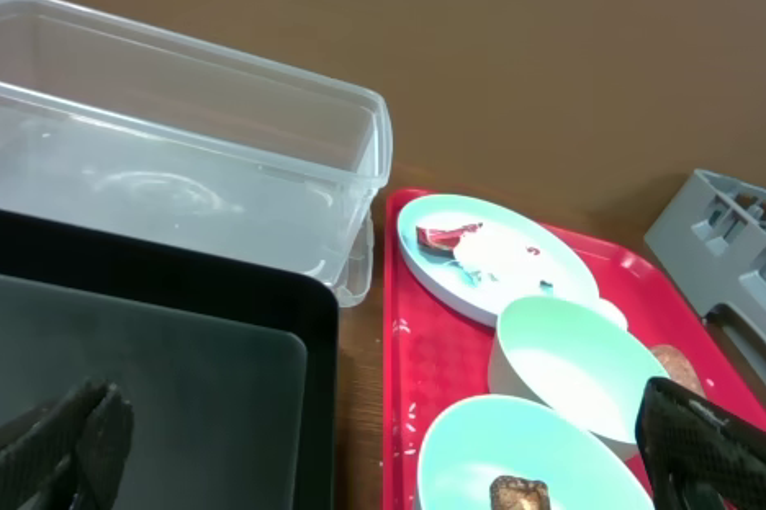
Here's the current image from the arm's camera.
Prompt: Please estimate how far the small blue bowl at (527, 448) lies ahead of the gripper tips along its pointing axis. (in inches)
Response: I'd say 5.0 inches.

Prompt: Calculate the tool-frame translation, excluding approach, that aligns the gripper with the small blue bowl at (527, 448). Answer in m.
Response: Aligning the claw with the small blue bowl at (527, 448) in the tool frame takes 0.077 meters right and 0.162 meters down.

